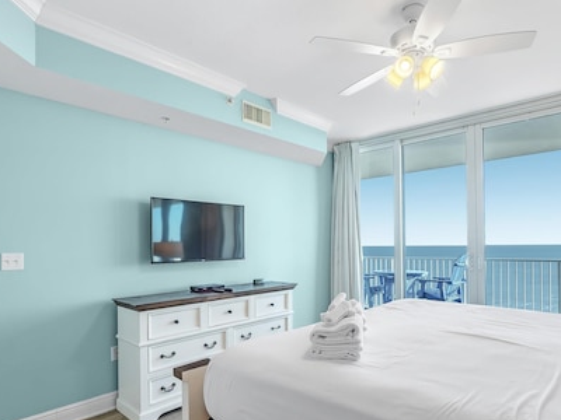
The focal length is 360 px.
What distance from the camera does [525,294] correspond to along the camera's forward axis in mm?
4279

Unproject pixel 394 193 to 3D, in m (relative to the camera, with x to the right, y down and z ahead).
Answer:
(1.47, -0.19, 4.49)

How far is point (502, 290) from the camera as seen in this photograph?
434 cm

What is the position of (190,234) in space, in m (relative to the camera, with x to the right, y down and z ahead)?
(-0.79, 0.24, 3.36)

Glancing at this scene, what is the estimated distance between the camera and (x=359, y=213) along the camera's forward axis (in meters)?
4.69

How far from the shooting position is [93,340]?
2.83 meters

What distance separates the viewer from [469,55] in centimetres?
202

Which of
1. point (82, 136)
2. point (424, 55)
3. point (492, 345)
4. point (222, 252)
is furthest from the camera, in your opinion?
point (222, 252)

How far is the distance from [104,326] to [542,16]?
3697mm

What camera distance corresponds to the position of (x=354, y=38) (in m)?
2.51

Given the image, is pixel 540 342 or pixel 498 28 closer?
pixel 540 342

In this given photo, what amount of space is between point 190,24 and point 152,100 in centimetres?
64

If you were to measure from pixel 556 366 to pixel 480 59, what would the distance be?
7.58ft

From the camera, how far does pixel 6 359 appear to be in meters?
2.47

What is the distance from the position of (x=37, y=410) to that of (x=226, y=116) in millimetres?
2591

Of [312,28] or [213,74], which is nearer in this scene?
[312,28]

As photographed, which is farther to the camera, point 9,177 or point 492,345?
point 9,177

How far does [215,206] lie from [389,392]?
8.92 feet

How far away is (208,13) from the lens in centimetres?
235

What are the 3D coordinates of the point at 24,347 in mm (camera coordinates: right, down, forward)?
(-1693, 940, 2537)

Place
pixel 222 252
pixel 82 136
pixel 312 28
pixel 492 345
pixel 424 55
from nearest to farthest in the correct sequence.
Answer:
pixel 492 345, pixel 424 55, pixel 312 28, pixel 82 136, pixel 222 252

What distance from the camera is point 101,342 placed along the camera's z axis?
287cm

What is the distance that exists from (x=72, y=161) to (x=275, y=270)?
2281 millimetres
